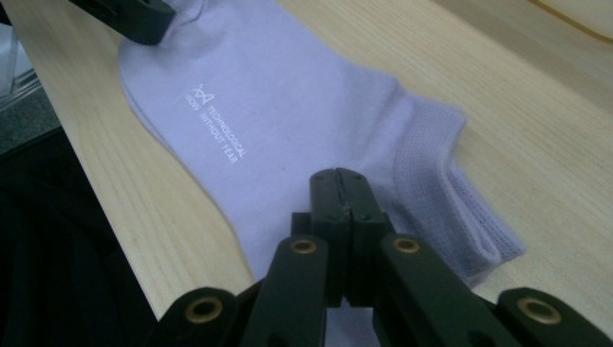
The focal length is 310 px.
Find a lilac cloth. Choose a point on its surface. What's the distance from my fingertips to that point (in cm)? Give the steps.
Where the fingertips would meet: pixel (330, 197), depth: about 11.2 cm
Lilac cloth: pixel (266, 112), depth: about 11.9 cm
Ahead = object depth - fingertip depth = 11.9 - 11.2 = 0.7 cm
Right of the fingertips: about -2.4 cm
Down from the fingertips: about -3.2 cm
Distance = sqrt(ahead^2 + right^2 + down^2) = sqrt(0.7^2 + (-2.4)^2 + (-3.2)^2) = 4.1 cm
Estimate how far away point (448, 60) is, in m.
0.137
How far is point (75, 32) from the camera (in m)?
0.169
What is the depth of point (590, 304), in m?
0.097
